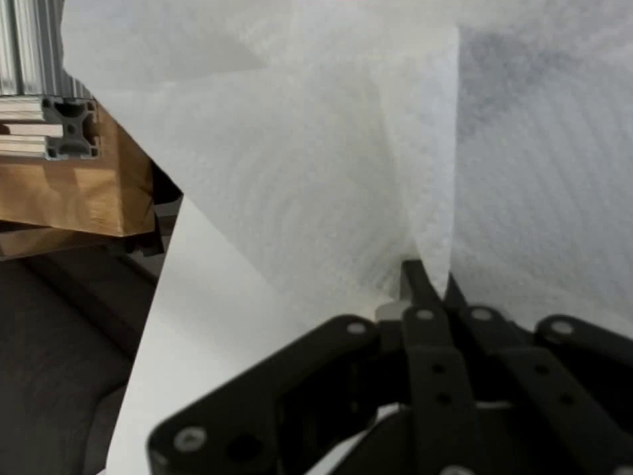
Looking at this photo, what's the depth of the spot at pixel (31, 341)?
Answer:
107.9 centimeters
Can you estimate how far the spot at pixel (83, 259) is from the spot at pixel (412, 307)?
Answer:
135.2 centimeters
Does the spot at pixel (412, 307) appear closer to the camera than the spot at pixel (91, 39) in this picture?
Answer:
yes
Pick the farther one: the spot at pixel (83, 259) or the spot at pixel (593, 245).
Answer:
the spot at pixel (83, 259)
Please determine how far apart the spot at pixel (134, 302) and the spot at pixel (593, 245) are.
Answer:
125.0 centimeters
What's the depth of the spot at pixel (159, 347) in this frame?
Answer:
34.3 centimeters
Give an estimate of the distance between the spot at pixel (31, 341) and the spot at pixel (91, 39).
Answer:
106.9 centimeters
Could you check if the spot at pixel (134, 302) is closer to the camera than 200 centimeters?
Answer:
yes
